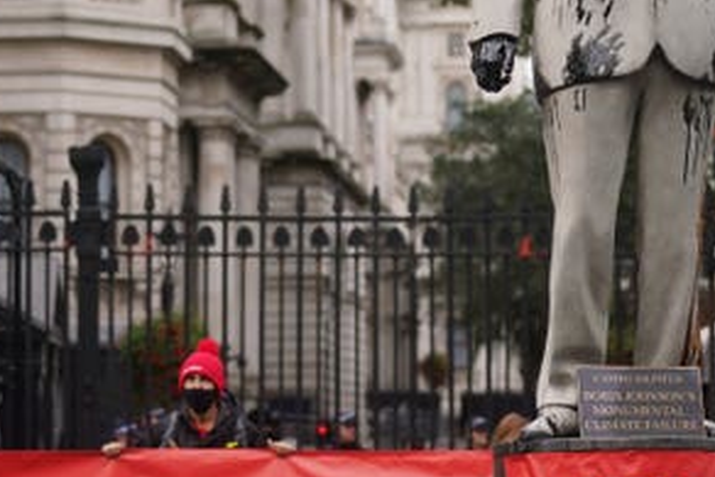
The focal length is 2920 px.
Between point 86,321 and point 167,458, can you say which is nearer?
point 167,458

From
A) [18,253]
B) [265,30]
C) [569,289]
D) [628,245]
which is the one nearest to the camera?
[569,289]

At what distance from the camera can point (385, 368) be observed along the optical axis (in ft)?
251

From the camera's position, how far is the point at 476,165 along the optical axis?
70.4m

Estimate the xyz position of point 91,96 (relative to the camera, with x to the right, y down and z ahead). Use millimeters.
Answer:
(-4738, -2531, 52036)

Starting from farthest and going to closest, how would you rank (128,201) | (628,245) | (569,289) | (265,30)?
(265,30)
(128,201)
(628,245)
(569,289)

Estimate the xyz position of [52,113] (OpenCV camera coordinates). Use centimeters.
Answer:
(-539, -220, 5154)

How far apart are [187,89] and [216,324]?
8651mm

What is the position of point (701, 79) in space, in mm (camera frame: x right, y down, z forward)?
(1110, -514, 9442)

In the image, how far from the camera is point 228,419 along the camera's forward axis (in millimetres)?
13166

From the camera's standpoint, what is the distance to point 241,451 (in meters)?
12.4

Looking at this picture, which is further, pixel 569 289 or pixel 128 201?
pixel 128 201

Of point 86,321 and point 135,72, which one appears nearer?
point 86,321

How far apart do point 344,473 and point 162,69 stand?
41828 millimetres

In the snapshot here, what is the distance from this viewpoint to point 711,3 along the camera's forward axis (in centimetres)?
953

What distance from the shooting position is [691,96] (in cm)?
947

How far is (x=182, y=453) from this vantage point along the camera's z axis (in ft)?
40.2

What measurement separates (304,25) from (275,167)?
174 inches

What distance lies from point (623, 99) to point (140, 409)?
18.8 m

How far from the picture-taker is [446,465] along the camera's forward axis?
12309 mm

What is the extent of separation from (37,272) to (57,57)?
2150 centimetres

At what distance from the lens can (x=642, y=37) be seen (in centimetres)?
929

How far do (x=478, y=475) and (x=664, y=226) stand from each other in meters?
3.05
